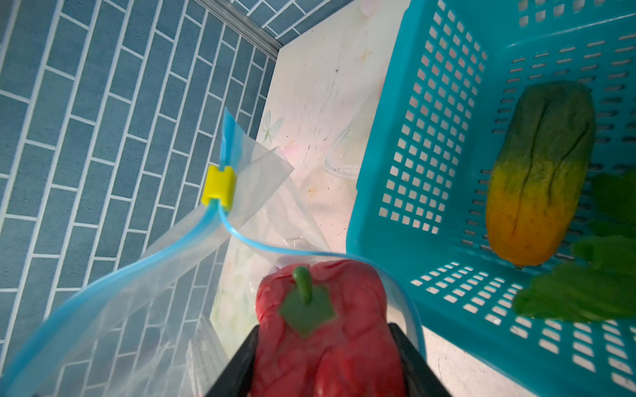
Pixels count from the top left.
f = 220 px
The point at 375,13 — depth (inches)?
14 in
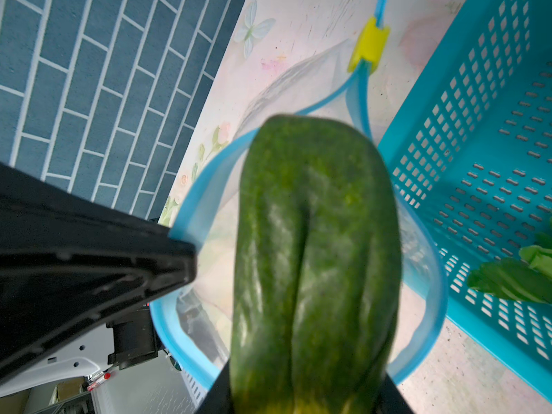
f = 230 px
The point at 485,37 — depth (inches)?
6 in
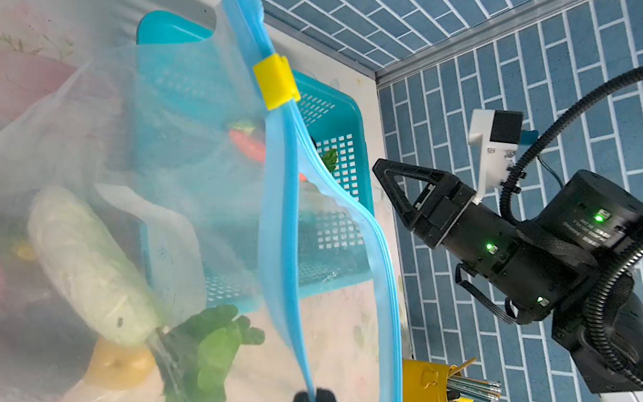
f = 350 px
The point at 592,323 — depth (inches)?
11 in
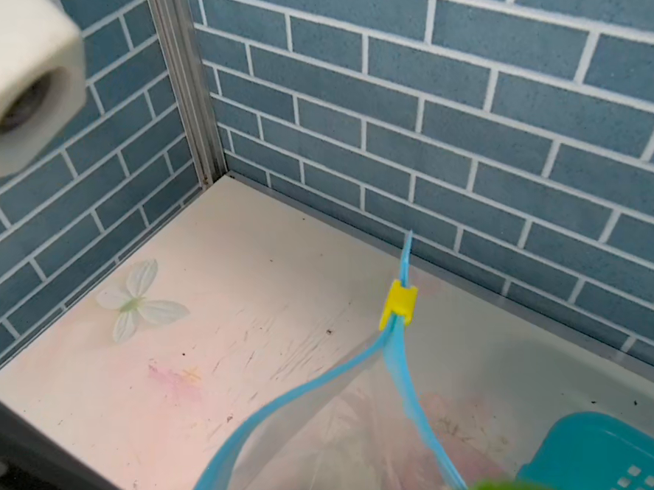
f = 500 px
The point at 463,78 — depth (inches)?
18 in
